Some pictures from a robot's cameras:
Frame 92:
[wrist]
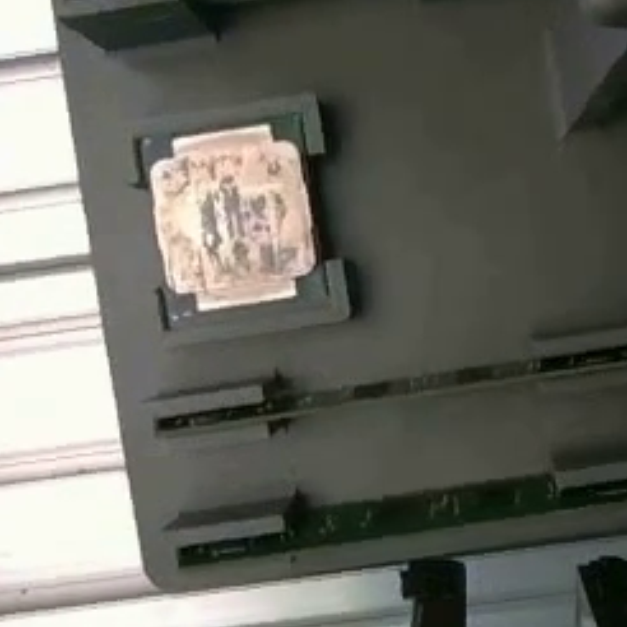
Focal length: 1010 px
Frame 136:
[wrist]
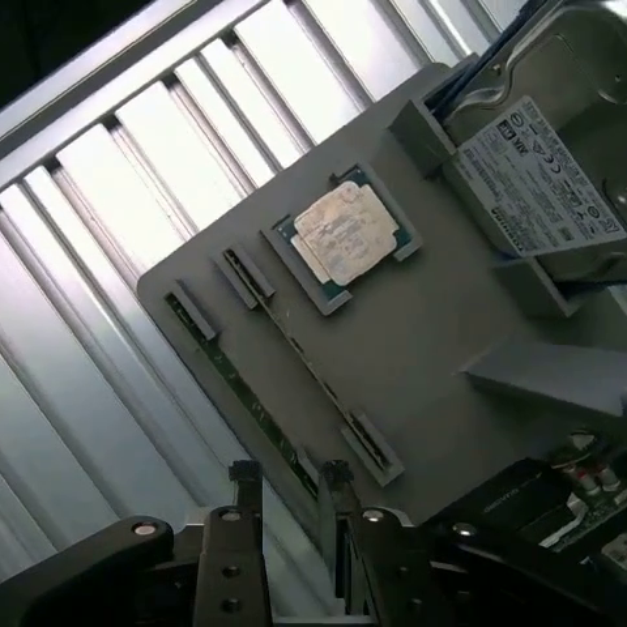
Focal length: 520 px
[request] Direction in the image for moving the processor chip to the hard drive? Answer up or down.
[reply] up
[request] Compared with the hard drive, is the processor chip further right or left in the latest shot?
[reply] left
